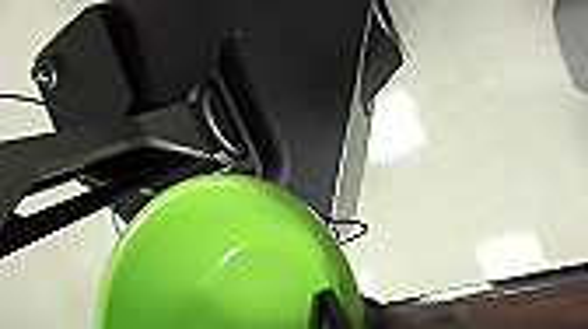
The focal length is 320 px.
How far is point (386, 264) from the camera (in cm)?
80.8
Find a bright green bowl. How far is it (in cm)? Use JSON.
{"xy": [218, 264], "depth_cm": 20.2}
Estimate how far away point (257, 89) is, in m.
0.468
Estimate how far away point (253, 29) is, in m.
0.459
